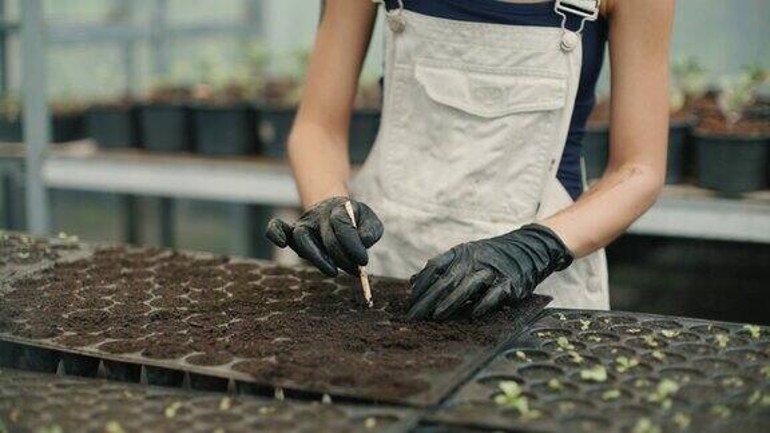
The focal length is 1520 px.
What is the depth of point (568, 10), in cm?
182.3
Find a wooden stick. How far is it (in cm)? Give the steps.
Position in the image: (361, 267)
Edges: (348, 202), (370, 306)
Apparent size = sqrt((370 - 348)^2 + (306 - 202)^2) = 106 px
Real size ≈ 12.1 cm
Distance from the camera = focal length * real size / apparent size = 1520 * 12.1 / 106 = 173.5 cm
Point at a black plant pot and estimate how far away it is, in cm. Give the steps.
Position in the image: (731, 162)
Edges: (698, 159), (766, 165)
Apparent size = sqrt((766 - 698)^2 + (165 - 159)^2) = 68 px
Real size ≈ 11.9 cm
Distance from the camera = focal length * real size / apparent size = 1520 * 11.9 / 68 = 266.0 cm
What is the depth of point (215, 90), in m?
3.44
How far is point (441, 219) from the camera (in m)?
1.91
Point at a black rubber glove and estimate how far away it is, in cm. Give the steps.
Position in the image: (487, 273)
Edges: (412, 301), (564, 245)
Apparent size = sqrt((564 - 412)^2 + (301 - 245)^2) = 162 px
Real size ≈ 17.9 cm
Distance from the camera = focal length * real size / apparent size = 1520 * 17.9 / 162 = 168.0 cm
